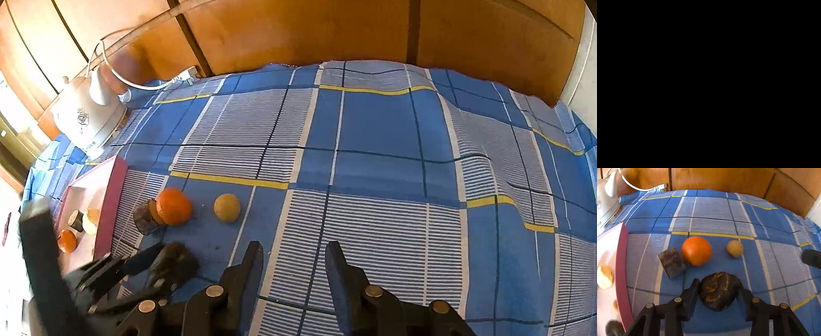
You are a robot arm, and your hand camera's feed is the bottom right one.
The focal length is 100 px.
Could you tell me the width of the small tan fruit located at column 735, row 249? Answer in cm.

About 2.9 cm

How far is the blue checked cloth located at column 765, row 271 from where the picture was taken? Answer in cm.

About 15.7 cm

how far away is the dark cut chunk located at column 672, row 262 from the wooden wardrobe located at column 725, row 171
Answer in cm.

About 34.8 cm

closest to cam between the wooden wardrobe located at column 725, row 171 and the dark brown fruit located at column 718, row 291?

The dark brown fruit

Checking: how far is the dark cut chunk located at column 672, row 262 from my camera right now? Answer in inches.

About 4.2 in

